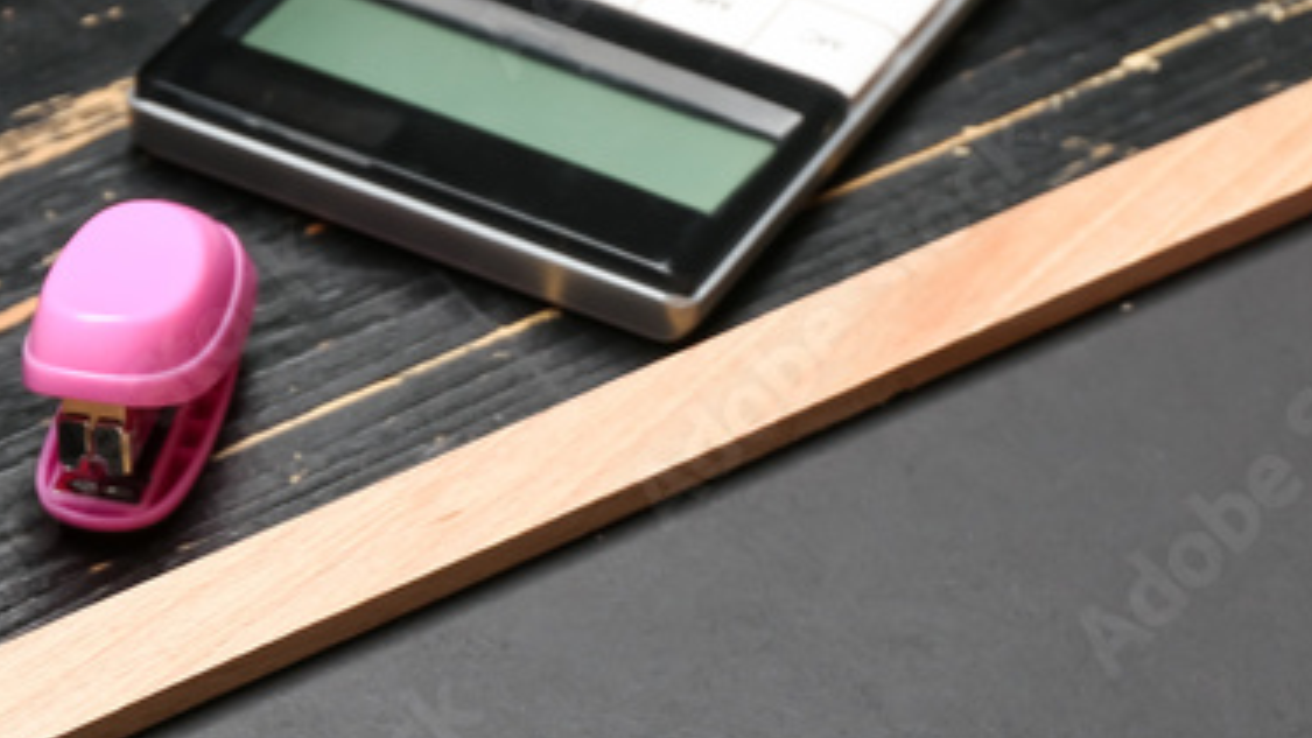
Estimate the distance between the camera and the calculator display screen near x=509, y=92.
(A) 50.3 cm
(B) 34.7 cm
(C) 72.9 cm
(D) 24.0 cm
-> C
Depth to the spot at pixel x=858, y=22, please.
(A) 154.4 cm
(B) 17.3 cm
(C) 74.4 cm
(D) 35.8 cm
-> C
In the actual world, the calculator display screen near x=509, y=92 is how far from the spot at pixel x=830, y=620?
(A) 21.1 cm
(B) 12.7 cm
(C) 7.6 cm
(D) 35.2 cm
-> B
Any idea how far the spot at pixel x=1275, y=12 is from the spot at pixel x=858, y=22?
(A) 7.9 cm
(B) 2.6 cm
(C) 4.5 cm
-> A
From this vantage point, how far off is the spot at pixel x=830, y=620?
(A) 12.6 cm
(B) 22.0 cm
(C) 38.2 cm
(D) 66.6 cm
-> D
